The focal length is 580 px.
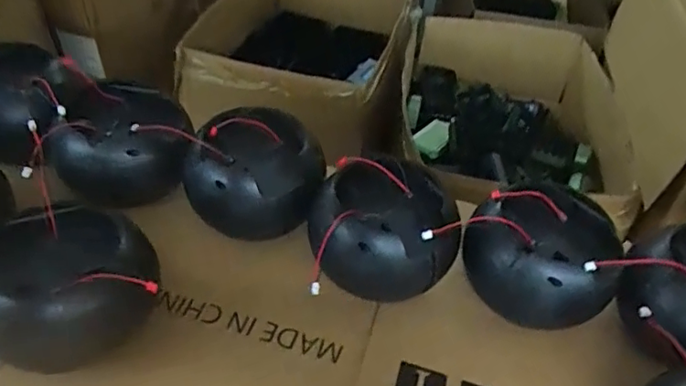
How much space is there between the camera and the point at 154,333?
0.468 meters

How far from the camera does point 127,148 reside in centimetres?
53.4

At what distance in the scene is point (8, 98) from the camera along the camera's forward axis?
58.5 centimetres

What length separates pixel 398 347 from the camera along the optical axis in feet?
1.585

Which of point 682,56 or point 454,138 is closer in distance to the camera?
point 682,56

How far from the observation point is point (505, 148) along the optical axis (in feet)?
3.953

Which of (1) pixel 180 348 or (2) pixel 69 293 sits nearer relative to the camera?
(2) pixel 69 293

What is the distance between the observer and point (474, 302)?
49.3 cm

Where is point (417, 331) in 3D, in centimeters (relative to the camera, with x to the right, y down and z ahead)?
(6.3, 11.7, 48.9)

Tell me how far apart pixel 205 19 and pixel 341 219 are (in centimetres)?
84.8

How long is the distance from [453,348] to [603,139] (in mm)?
789

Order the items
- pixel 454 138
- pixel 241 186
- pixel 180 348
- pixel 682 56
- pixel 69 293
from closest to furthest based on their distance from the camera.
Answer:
pixel 69 293
pixel 180 348
pixel 241 186
pixel 682 56
pixel 454 138

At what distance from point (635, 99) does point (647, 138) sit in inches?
3.03

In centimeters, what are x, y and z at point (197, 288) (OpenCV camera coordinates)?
(-13.1, 8.6, 51.9)

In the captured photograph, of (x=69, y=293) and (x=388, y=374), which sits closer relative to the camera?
(x=69, y=293)

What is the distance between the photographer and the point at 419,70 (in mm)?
1334

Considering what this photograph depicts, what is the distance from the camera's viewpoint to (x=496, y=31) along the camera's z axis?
1.429m

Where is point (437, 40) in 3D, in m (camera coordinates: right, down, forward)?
(0.230, -0.370, 1.406)

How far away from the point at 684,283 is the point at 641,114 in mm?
673

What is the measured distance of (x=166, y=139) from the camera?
53.1 centimetres

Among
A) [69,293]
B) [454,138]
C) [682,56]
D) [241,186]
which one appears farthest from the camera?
[454,138]

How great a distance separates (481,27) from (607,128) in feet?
1.470

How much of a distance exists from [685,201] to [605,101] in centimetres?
36.1
